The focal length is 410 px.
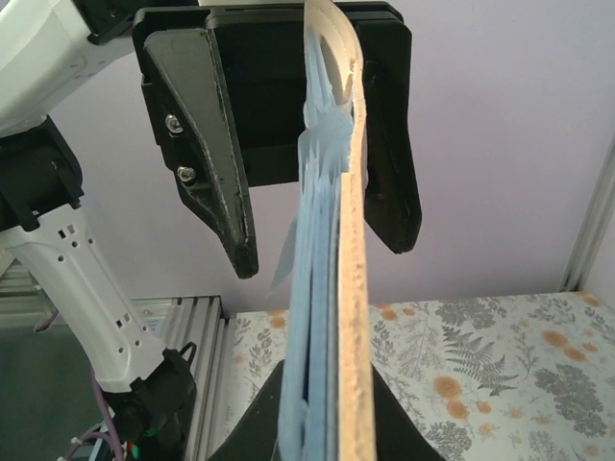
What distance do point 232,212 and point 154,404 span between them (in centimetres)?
40.7

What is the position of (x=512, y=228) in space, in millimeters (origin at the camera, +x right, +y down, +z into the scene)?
(392, -5, 773)

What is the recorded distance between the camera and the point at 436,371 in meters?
0.637

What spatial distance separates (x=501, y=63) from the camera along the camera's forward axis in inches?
24.60

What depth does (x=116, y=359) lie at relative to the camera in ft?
1.375

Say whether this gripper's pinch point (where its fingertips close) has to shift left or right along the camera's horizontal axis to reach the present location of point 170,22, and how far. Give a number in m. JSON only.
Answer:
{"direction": "left", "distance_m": 0.052}

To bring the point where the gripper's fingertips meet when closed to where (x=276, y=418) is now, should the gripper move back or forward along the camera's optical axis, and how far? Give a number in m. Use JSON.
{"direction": "back", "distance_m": 0.031}

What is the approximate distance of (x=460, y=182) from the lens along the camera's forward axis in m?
0.720

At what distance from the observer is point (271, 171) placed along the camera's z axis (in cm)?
17.8

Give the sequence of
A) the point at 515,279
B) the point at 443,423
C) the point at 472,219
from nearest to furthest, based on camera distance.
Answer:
the point at 443,423, the point at 472,219, the point at 515,279

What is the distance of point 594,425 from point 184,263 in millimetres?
689

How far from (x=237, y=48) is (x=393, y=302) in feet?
2.477

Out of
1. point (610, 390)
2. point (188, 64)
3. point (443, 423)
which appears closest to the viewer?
point (188, 64)

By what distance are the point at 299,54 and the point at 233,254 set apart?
0.080 meters

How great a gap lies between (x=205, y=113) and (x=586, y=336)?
0.805m

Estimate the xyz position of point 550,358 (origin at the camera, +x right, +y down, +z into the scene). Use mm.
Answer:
(397, 210, 654)

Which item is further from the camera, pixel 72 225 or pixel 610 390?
pixel 610 390

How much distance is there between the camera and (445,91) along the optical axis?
25.20 inches

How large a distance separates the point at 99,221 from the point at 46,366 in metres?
0.242

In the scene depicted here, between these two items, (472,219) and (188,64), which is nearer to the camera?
(188,64)

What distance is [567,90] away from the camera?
651 mm

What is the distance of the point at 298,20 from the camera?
0.456ft

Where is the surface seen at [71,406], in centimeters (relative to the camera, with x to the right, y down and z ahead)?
(-33.3, 24.9, 58.7)

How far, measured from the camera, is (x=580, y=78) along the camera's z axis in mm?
643

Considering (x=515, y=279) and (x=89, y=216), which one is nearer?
(x=89, y=216)

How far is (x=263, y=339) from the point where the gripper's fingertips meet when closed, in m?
0.635

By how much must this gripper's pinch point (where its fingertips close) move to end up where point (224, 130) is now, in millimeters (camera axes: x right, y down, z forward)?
(-28, -63, 21)
